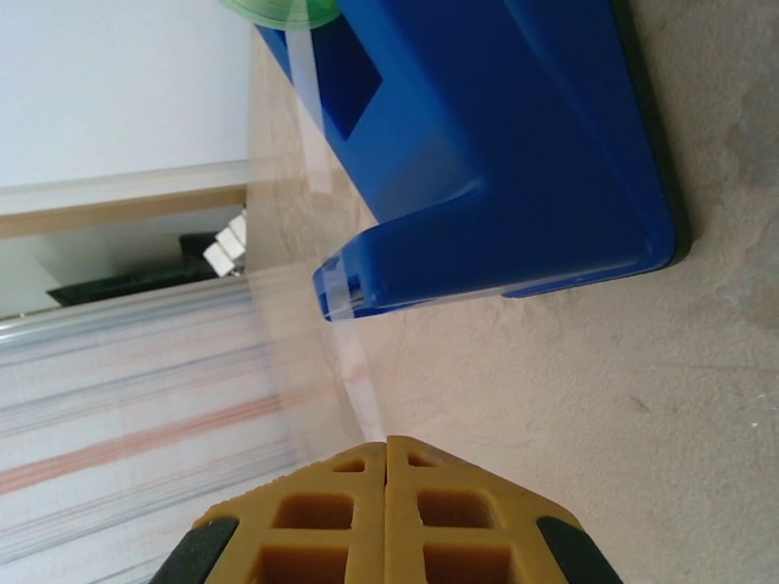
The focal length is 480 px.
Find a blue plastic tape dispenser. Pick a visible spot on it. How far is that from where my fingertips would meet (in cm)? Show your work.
Where the fingertips would meet: at (390, 462), depth ~ 9.4 cm
Blue plastic tape dispenser: at (493, 127), depth ~ 8.6 cm
Forward = object depth - fingertip depth = 8.6 - 9.4 = -0.8 cm
Right of the fingertips ~ 1.9 cm
Down from the fingertips ~ -6.3 cm
Straight-line distance = sqrt(forward**2 + right**2 + down**2) = sqrt((-0.8)**2 + 1.9**2 + (-6.3)**2) = 6.6 cm
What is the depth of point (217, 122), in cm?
63.9
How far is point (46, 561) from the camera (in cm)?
75.1
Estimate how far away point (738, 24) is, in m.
0.08
